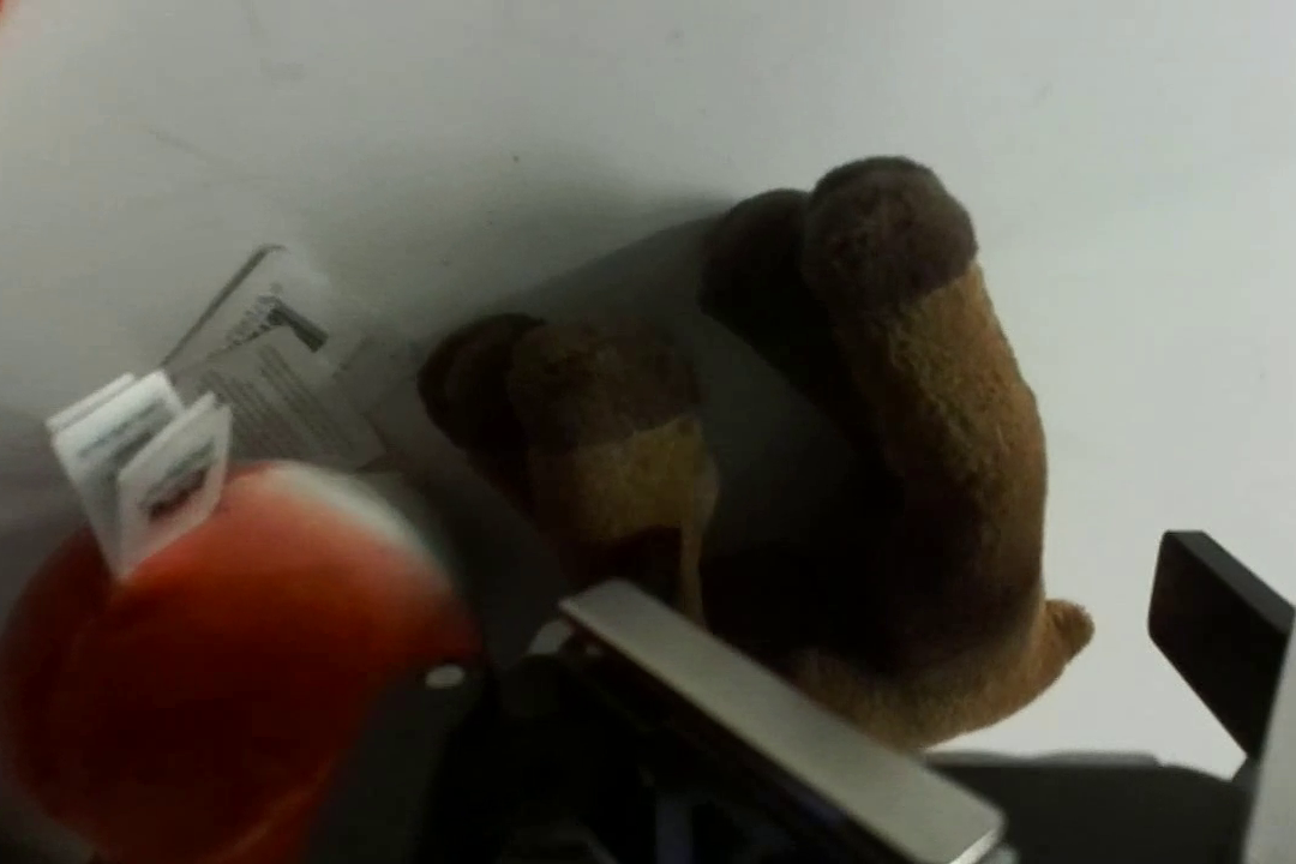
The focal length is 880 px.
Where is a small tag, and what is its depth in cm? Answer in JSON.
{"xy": [172, 475], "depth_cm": 12.8}
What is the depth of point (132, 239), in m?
0.158
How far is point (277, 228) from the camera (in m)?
0.161
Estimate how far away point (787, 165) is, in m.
0.170
